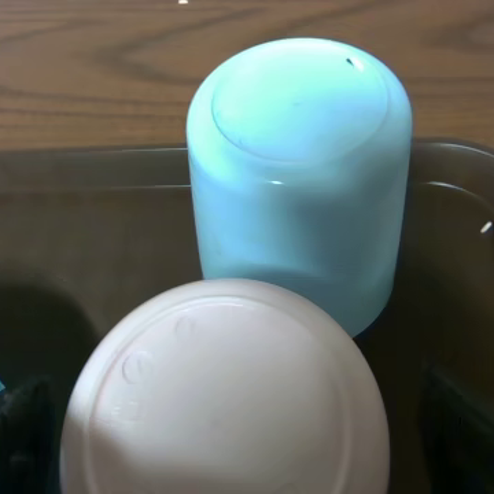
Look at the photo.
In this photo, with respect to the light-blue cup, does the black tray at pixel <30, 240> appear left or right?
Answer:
Left
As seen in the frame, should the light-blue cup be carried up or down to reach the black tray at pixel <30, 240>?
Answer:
Down
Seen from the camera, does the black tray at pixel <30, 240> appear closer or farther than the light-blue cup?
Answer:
Farther
